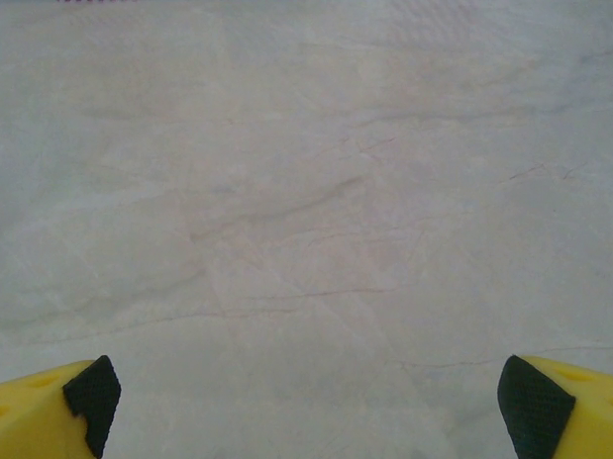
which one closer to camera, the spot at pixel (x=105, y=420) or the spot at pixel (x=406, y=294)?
spot at pixel (x=105, y=420)
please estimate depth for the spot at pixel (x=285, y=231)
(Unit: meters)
0.194
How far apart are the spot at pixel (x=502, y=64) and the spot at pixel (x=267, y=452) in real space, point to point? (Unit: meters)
0.292
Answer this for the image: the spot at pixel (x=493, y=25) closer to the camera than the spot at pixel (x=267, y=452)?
no
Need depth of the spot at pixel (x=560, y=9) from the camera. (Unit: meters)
0.332
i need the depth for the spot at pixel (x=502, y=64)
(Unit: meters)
0.283
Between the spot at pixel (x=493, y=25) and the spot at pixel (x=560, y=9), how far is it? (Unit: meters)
0.065
